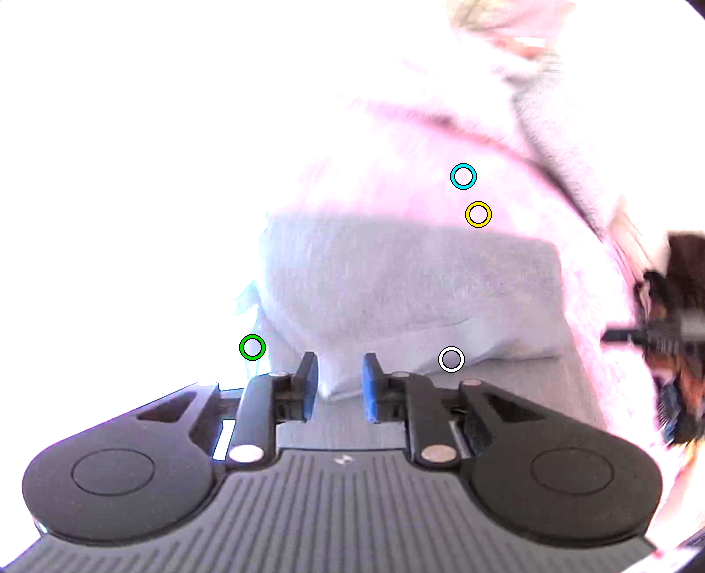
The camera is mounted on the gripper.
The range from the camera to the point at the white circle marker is 10.6 inches.
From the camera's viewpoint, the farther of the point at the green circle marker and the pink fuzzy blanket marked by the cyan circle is the pink fuzzy blanket marked by the cyan circle.
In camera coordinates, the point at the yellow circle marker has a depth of 19.5 inches.
